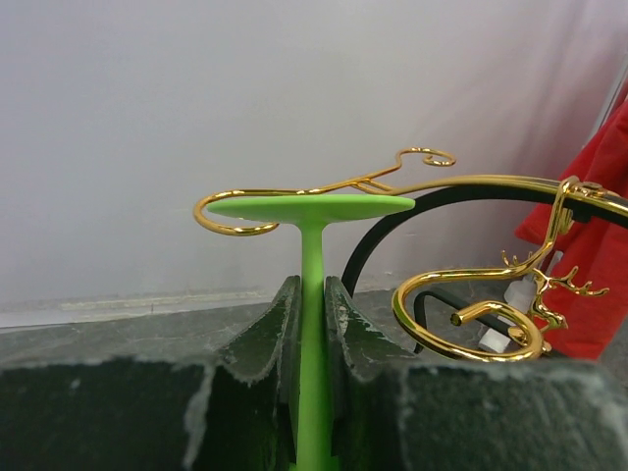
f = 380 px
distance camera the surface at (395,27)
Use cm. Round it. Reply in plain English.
About 43 cm from the camera.
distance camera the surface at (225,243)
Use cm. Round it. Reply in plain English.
About 49 cm from the camera.
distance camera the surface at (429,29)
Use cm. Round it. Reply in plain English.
About 45 cm from the camera.
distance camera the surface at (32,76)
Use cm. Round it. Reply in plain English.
About 35 cm from the camera.
